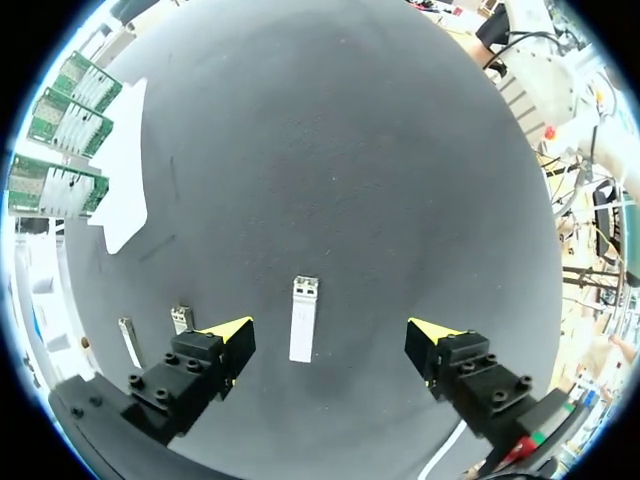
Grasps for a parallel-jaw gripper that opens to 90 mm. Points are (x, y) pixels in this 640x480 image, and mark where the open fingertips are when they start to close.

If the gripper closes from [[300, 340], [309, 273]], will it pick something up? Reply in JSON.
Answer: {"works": false, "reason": "slips"}

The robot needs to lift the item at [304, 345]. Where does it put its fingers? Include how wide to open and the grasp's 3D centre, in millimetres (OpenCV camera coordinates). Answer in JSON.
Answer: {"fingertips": [[261, 298], [348, 334]], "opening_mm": 61, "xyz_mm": [-16, 46, 127]}

